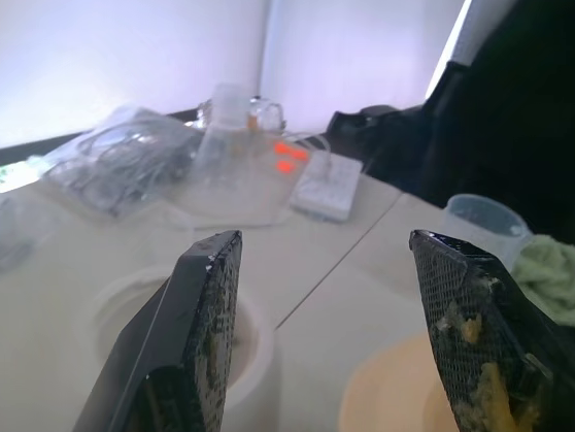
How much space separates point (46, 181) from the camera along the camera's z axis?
0.527 m

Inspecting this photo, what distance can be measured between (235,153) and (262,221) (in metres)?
0.108

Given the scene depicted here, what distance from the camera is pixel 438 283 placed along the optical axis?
0.086m

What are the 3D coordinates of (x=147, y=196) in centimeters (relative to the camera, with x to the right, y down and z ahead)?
(-18.5, -2.6, 54.0)

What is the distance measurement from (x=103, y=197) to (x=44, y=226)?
0.075 metres

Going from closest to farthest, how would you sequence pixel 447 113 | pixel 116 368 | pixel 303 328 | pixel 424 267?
pixel 116 368, pixel 424 267, pixel 303 328, pixel 447 113

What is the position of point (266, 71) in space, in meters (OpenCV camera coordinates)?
(-0.057, -0.390, 1.092)

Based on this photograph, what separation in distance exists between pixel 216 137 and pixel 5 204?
0.252 metres

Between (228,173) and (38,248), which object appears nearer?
(38,248)

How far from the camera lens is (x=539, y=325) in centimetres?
6.2

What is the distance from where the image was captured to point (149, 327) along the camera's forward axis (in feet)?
0.209

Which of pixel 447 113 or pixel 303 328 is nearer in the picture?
pixel 303 328

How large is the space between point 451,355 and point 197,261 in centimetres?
5.2

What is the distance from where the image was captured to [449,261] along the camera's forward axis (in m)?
0.080

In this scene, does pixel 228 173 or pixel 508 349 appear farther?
pixel 228 173

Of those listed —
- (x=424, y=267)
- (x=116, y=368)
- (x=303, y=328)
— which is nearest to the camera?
(x=116, y=368)

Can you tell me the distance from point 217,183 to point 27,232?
0.793ft

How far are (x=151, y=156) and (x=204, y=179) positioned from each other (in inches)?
3.07

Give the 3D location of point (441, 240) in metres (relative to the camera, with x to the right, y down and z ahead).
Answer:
(0.034, 0.005, 0.089)

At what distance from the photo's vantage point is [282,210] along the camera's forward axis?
572 millimetres

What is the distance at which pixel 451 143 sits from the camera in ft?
2.699

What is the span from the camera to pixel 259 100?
767mm

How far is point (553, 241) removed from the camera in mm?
554
